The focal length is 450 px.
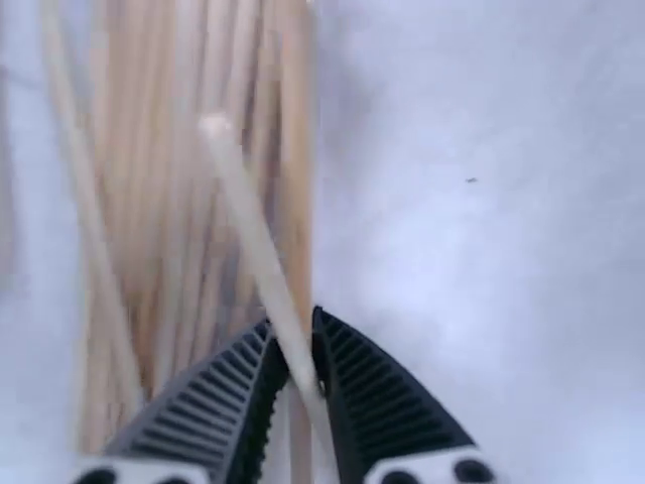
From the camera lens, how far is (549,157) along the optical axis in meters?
0.12

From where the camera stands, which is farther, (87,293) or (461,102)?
(87,293)

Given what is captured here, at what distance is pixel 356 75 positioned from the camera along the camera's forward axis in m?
0.11

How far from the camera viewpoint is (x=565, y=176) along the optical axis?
0.12 metres

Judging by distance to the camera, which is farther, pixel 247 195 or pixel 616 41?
pixel 247 195

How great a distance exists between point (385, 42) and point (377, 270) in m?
0.06

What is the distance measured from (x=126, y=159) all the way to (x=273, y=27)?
0.06m

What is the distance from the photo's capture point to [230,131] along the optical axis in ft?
0.43

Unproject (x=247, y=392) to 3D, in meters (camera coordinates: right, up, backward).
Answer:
(-0.019, -0.037, -0.113)

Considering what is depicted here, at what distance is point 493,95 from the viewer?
113 mm

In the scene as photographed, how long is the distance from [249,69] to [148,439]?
0.10 meters

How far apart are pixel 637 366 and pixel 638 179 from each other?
0.06m

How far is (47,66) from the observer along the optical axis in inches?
4.65

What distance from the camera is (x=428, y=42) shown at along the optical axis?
10.9cm

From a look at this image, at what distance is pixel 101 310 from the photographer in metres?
0.16

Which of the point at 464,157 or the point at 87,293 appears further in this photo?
the point at 87,293

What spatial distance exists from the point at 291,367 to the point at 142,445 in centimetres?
5.1

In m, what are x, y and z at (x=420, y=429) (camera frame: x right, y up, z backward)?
(0.022, -0.041, -0.101)

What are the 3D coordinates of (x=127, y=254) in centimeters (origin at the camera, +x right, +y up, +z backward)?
(-6.4, -0.4, -15.1)

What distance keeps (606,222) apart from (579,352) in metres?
0.04

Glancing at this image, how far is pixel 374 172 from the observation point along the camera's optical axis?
122 millimetres
